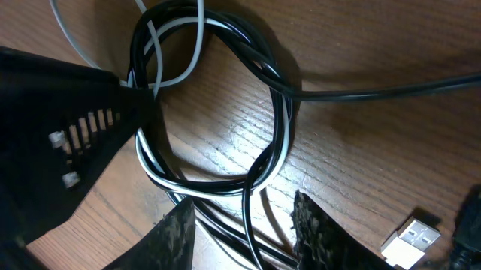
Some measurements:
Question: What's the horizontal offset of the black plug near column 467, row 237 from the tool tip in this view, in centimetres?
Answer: right by 10.3 centimetres

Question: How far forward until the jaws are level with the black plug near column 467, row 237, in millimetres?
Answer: 9 millimetres

